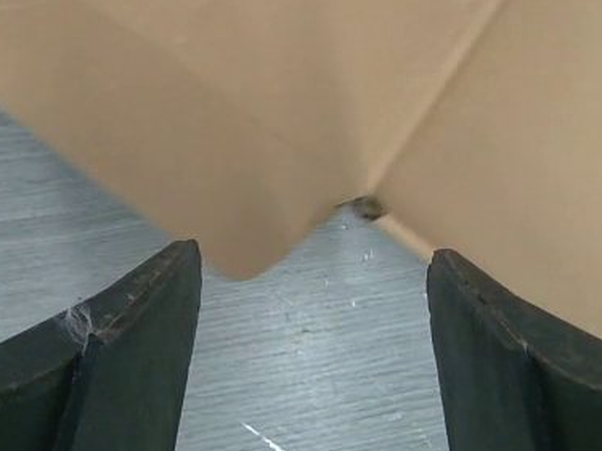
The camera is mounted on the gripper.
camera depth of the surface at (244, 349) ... 29 centimeters
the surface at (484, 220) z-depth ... 29 centimeters
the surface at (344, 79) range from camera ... 27 centimeters
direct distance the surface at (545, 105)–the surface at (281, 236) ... 13 centimeters
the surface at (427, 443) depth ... 30 centimeters
